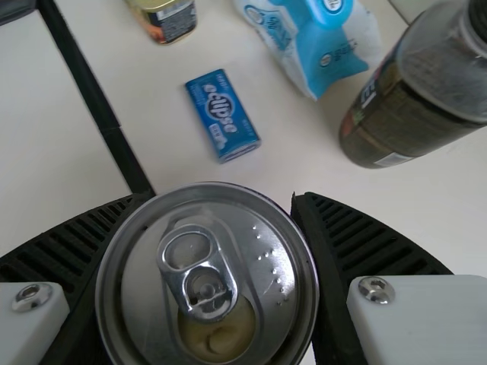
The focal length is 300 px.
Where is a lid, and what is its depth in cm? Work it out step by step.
Location: (207, 281)
Endpoints: (98, 273), (316, 273)
Size in pixels = 316 - 98 = 218 px
Actual size ≈ 5.6 cm
Distance from the camera = focal length · actual size / size in pixels = 300 · 5.6 / 218 = 7.7 cm
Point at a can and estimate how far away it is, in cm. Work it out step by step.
Location: (168, 20)
Endpoints: (138, 22), (196, 22)
Size in pixels = 196 - 138 = 58 px
Actual size ≈ 5.4 cm
Distance from the camera = focal length · actual size / size in pixels = 300 · 5.4 / 58 = 27.9 cm
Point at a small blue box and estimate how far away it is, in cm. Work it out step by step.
Location: (233, 137)
Endpoints: (205, 74), (241, 154)
Size in pixels = √((241 - 205)² + (154 - 74)²) = 88 px
Actual size ≈ 8.0 cm
Distance from the camera = focal length · actual size / size in pixels = 300 · 8.0 / 88 = 27.3 cm
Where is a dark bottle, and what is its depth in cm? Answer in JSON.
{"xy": [423, 100], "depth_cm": 16.3}
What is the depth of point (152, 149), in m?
0.27
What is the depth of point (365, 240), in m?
0.09
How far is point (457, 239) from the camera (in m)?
0.26
